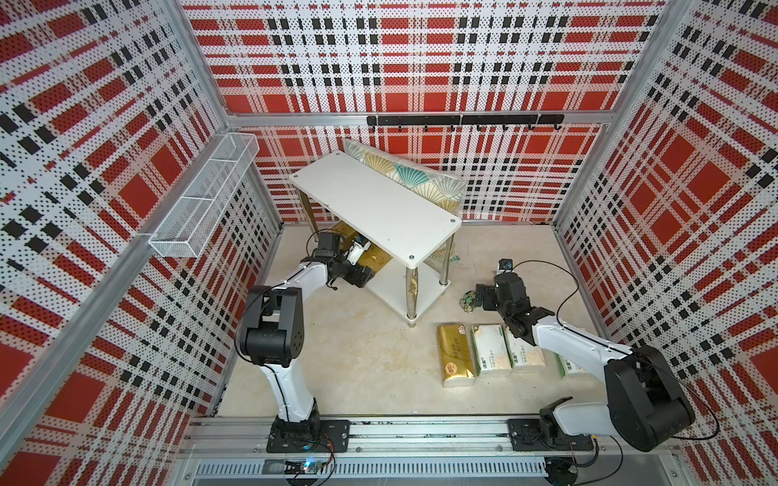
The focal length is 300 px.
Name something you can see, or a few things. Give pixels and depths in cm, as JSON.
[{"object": "fan pattern cushion", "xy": [447, 193], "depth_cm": 81.2}, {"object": "white wire mesh basket", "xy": [181, 235], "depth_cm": 69.0}, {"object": "green sloth figure keychain", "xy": [467, 302], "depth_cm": 98.8}]
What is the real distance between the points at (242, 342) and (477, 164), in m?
0.92
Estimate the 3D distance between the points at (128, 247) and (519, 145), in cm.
109.8
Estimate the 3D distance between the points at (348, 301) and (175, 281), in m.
0.47
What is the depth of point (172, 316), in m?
0.72
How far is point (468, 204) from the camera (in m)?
1.25
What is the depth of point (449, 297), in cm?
101.3
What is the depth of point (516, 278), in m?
0.69
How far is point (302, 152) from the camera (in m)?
1.03
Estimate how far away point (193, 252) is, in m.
0.64
